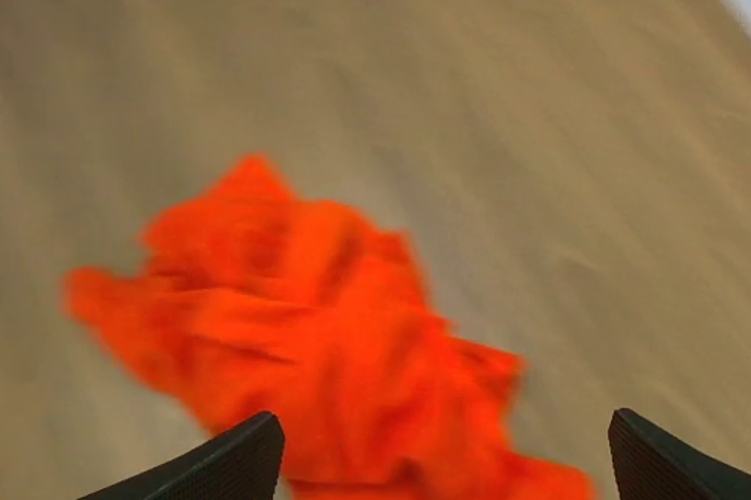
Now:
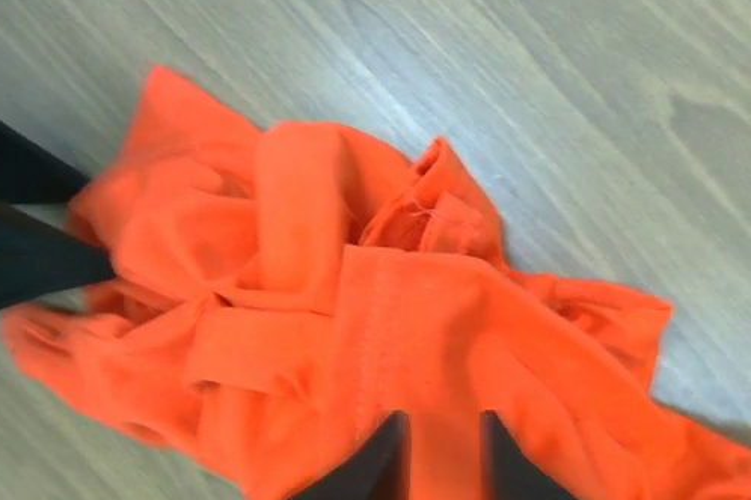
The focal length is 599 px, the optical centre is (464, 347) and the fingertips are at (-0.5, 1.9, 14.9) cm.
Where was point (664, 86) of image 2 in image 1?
[561, 250]
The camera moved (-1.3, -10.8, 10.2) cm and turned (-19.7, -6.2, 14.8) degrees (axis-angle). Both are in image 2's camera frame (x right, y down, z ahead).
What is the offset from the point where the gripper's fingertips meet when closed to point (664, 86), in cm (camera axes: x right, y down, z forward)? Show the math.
In image 1: (561, 250)
Lens distortion: small
Corrected for the turn = (561, 250) rotated by (19.7, 6.2, -14.8) degrees = (585, -23)
Disparity in y = -23 - 86 = -109 px
Pixels from centre = -23 - 347 = -370 px
Depth = (focal length * move down - pixels from centre * move ahead) / disparity = (599 * (-10.8) - (-370) * 10.2) / (-109) = (-6469.2 - (-3774)) / (-109) = -2695.2 / (-109) = 24.7 cm
Right of the camera: about 8.4 cm
Down from the camera: about -11.0 cm
From the fingertips = (right, down, depth) - fingertips = (8.4, -11.0, 24.7) - (-0.5, 1.9, 14.9) = (8.9, -12.9, 9.8) cm
Would closing now pinch that exact spot? no
